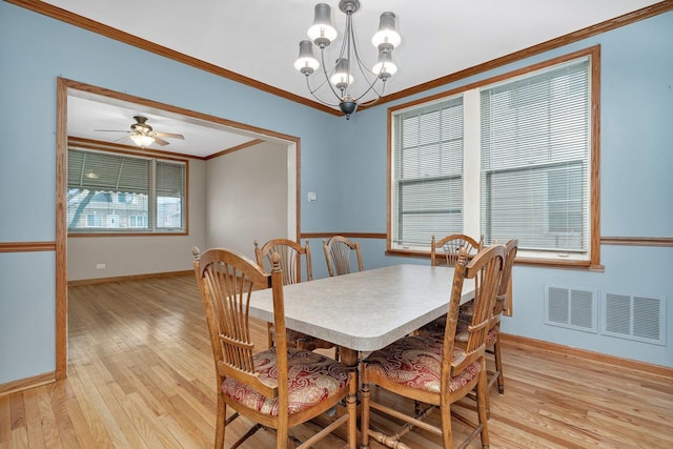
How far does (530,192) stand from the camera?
2906 millimetres

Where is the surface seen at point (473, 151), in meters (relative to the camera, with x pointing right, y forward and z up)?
(1.37, 3.21, 0.73)

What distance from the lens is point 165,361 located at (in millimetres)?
2604

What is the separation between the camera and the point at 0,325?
2104mm

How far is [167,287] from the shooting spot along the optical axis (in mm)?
5590

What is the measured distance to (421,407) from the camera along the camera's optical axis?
191cm

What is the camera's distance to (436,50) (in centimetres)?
287

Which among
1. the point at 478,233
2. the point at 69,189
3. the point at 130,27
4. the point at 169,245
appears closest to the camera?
the point at 130,27

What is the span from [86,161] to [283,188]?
3715mm

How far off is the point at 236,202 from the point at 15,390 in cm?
450

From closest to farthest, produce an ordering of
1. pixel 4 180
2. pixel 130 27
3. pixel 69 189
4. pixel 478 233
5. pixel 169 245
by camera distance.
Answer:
pixel 4 180 < pixel 130 27 < pixel 478 233 < pixel 69 189 < pixel 169 245

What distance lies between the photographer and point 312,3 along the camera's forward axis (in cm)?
224

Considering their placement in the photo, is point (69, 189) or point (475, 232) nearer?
point (475, 232)

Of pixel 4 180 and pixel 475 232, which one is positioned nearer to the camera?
pixel 4 180

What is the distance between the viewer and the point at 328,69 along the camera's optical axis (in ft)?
10.4

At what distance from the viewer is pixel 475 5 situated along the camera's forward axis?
227 centimetres

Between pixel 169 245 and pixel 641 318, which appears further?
pixel 169 245

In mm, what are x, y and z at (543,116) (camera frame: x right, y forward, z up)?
(1816, 2820, 952)

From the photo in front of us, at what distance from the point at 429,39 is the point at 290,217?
7.91 ft

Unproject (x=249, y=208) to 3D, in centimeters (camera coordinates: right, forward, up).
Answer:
(-163, 603, 30)

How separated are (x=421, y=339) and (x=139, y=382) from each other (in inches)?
77.9

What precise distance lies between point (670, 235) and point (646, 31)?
1.49 meters

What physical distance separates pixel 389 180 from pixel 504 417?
2.64 m
